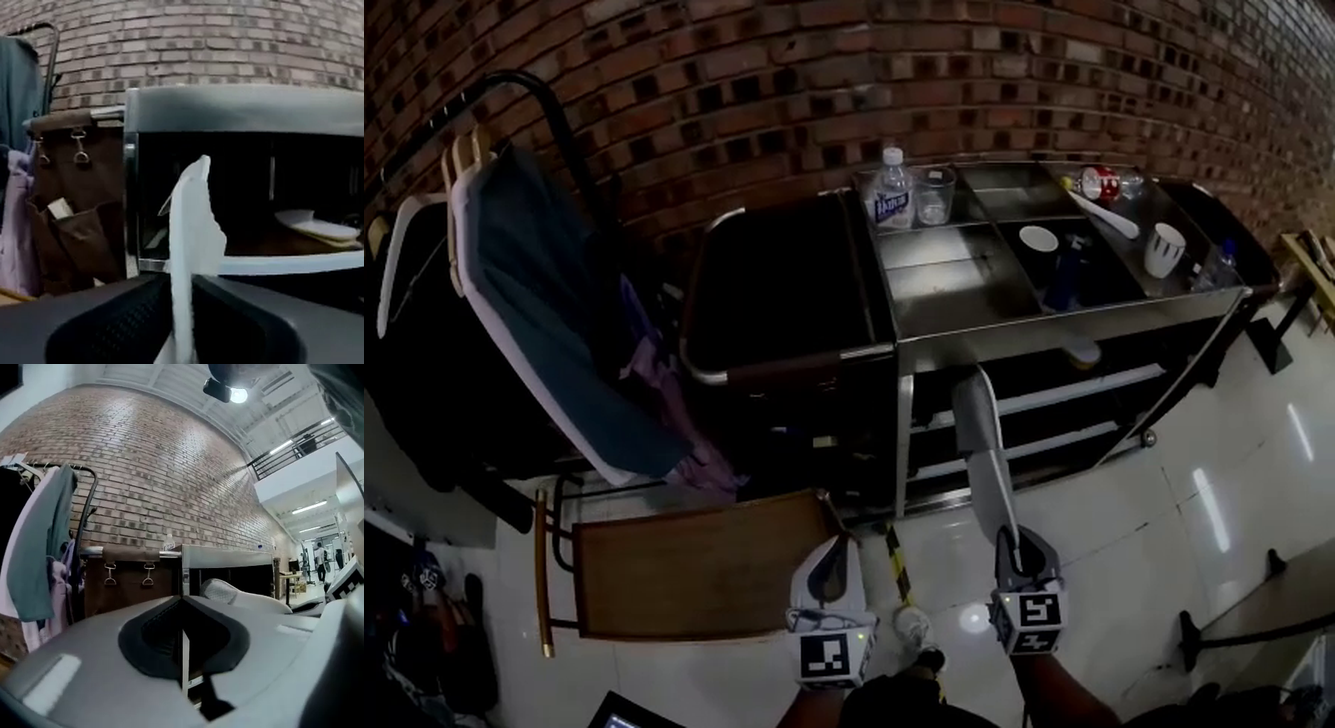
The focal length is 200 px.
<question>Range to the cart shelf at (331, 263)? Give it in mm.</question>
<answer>Maybe 325mm.</answer>
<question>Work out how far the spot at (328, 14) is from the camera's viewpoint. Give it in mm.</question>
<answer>Somewhere near 669mm.</answer>
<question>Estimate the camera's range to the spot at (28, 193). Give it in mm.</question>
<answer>The spot at (28, 193) sits about 521mm away.</answer>
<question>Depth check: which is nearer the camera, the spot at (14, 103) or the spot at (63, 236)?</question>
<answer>The spot at (63, 236) is the nearer one.</answer>
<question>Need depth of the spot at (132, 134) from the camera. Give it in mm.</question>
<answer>It's about 319mm away.</answer>
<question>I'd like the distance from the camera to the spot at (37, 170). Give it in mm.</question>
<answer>Depth: 395mm.</answer>
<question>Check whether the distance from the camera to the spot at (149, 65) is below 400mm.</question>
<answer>nope</answer>
